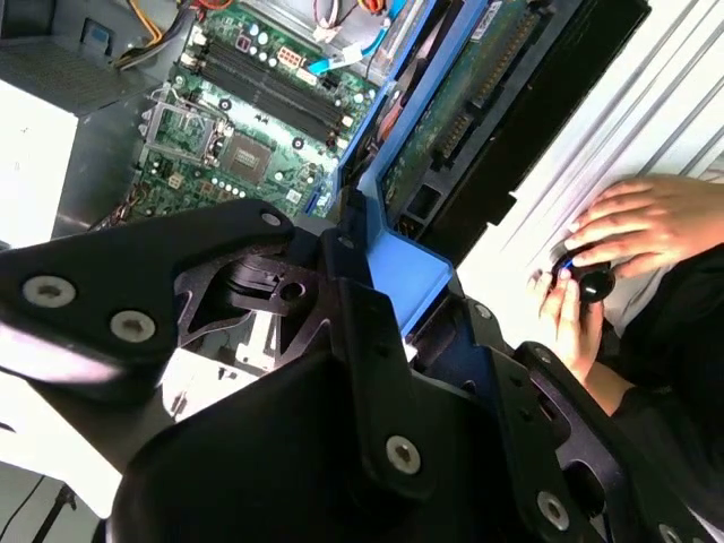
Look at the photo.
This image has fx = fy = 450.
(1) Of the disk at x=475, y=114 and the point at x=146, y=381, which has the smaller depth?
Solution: The point at x=146, y=381
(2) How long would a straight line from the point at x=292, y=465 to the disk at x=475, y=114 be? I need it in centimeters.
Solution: 9.8 cm
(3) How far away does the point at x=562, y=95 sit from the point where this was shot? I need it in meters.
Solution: 0.113 m
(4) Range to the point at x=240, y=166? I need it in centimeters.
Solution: 43.9 cm
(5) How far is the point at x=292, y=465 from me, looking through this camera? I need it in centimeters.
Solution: 6.4 cm
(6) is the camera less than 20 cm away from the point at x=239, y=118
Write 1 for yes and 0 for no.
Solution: 0
